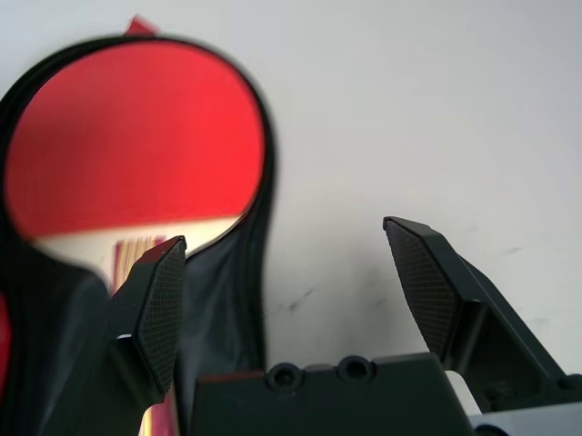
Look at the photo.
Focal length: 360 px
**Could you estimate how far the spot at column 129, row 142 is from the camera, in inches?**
8.9 in.

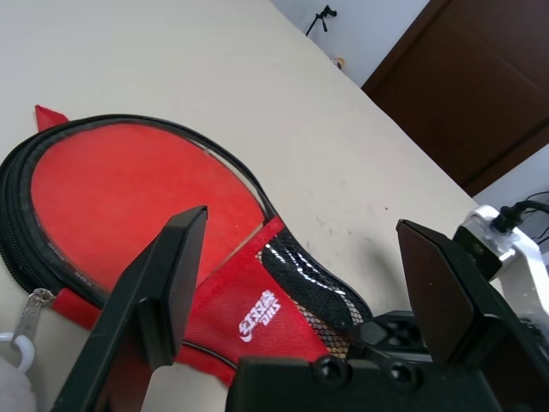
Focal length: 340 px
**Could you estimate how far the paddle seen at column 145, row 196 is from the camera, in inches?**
10.1 in.

